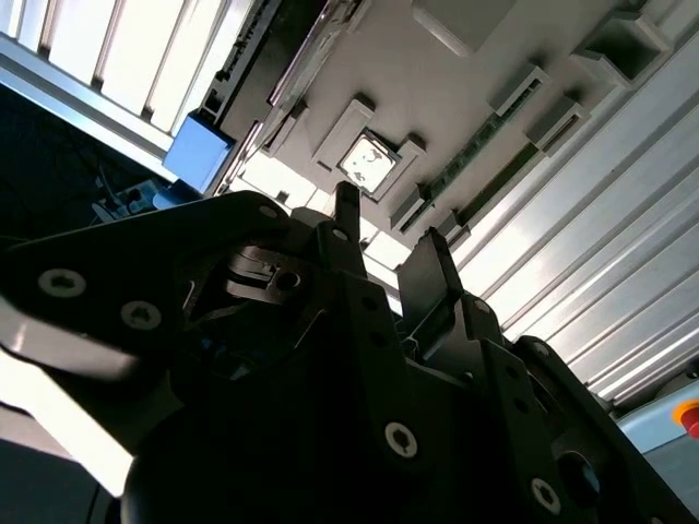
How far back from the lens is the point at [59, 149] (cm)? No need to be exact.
121 centimetres
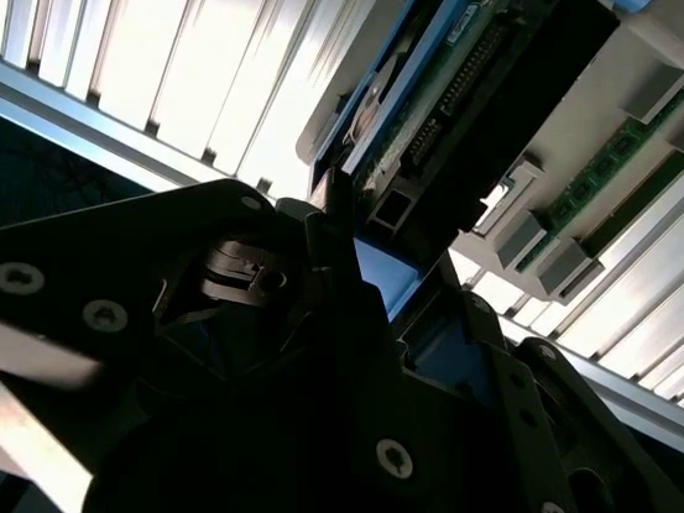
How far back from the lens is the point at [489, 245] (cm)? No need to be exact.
32 centimetres
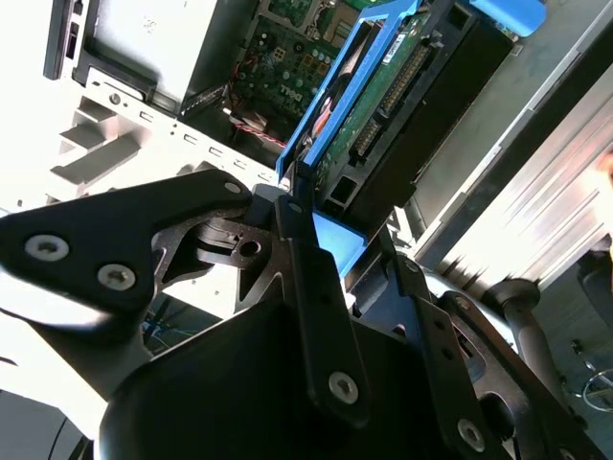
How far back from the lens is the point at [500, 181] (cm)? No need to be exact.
30 centimetres
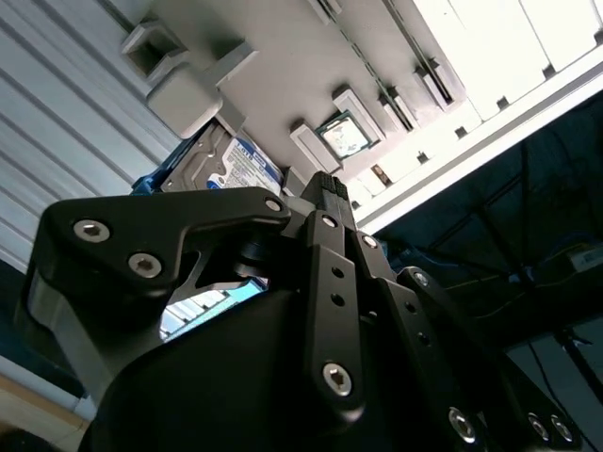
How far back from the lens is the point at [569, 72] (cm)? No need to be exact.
30 centimetres
